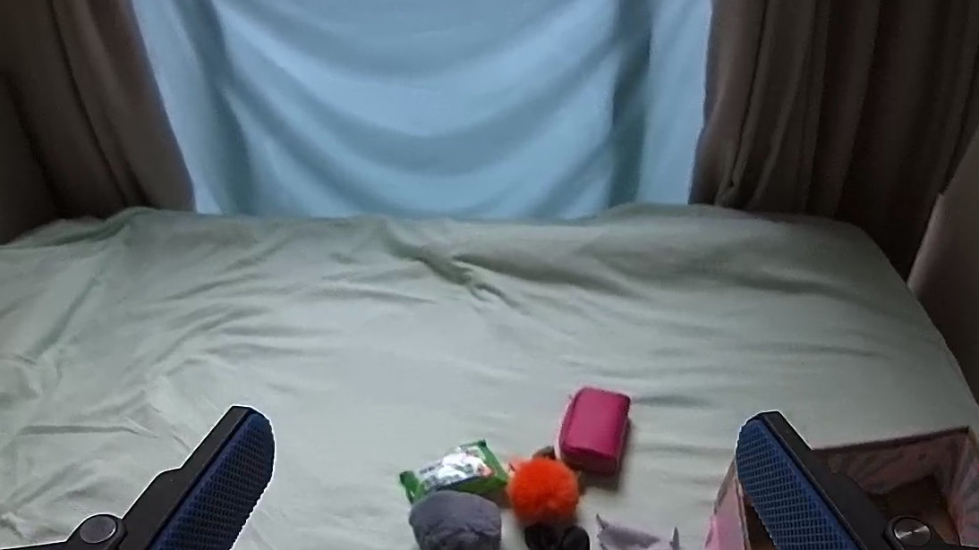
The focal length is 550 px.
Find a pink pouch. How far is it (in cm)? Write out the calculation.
Location: (594, 421)
Edge pixels: (562, 423), (625, 437)
Apparent size = √((625 - 562)² + (437 - 423)²) = 65 px
Real size ≈ 7.3 cm
Depth = focal length · real size / apparent size = 550 · 7.3 / 65 = 61.8 cm
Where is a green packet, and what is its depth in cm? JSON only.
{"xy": [470, 469], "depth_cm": 56.2}
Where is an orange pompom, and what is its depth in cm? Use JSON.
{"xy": [540, 486], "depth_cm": 52.2}
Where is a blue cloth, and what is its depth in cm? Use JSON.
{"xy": [480, 46], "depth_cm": 104.6}
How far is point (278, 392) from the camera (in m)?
0.688
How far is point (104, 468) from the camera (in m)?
0.555
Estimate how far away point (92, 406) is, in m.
0.638
